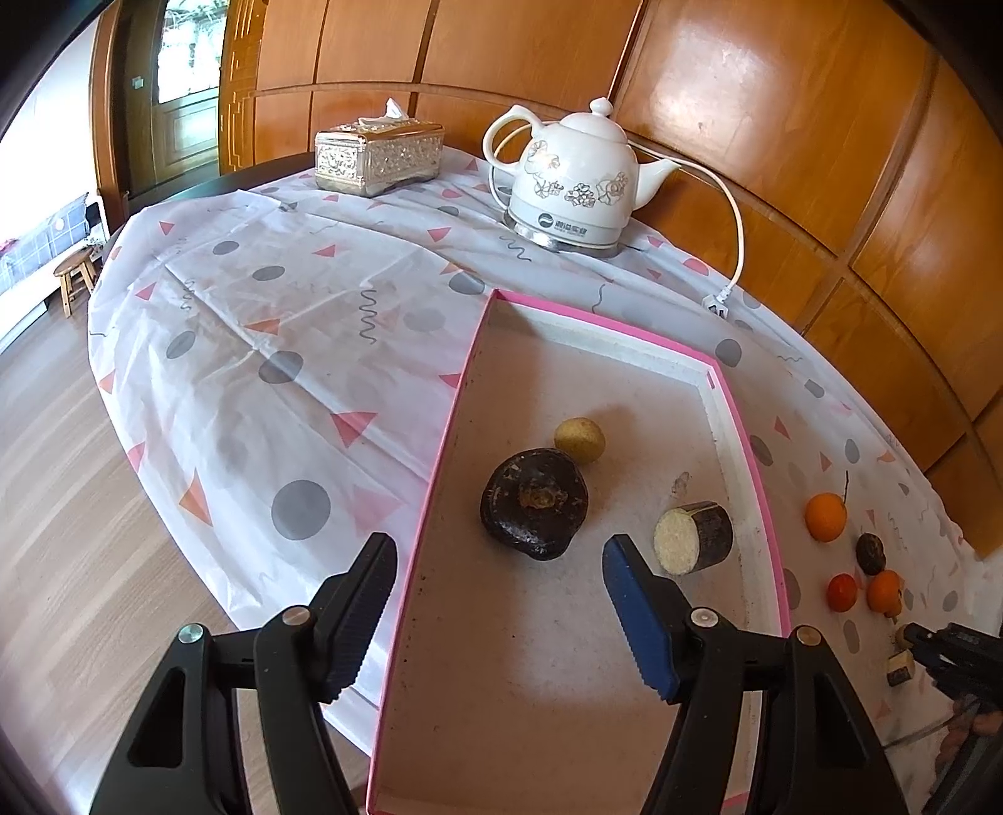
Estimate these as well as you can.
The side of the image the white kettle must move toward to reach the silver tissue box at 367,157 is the left.
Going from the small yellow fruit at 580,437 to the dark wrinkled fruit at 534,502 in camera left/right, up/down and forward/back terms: 27 millimetres to the left, 28 millimetres down and 34 millimetres back.
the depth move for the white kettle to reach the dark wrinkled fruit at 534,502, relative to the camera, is closer
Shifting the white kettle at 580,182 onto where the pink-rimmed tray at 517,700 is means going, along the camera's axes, 79 millimetres to the left, 376 millimetres down and 209 millimetres back.
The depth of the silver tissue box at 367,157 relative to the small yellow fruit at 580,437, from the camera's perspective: farther.
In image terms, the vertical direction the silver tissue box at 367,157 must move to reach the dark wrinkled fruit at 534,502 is down.
